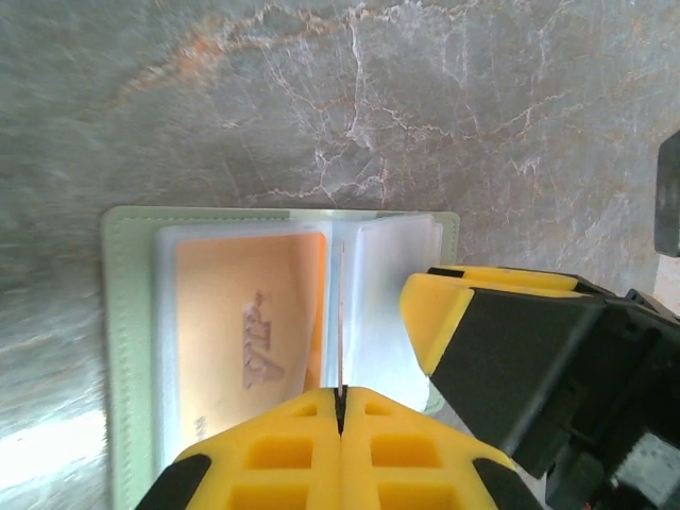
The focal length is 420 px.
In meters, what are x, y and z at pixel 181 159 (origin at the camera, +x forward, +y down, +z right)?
(0.122, -0.028, -0.045)

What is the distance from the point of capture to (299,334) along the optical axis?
15.3cm

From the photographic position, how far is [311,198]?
0.507ft

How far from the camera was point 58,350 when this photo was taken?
0.362 ft

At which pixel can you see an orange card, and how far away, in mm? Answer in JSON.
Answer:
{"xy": [250, 329], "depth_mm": 140}

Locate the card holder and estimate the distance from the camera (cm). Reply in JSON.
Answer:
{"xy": [125, 319], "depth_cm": 12.0}

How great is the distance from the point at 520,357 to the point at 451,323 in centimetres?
2.4

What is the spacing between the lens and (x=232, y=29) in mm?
125

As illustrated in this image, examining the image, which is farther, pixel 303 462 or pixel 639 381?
pixel 639 381

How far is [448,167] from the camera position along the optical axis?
0.667 feet

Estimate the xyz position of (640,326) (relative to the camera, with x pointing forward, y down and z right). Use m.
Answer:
(0.118, 0.020, 0.087)

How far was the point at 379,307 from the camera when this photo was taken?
0.182m

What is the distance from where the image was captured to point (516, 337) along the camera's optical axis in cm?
13.1

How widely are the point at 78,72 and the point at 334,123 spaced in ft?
0.270

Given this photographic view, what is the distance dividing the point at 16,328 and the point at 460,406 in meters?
0.132

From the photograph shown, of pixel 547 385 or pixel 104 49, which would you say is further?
pixel 547 385

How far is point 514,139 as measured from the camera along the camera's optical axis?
23.8 cm

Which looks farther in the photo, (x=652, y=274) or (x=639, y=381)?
(x=652, y=274)

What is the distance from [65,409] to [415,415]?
0.097 meters
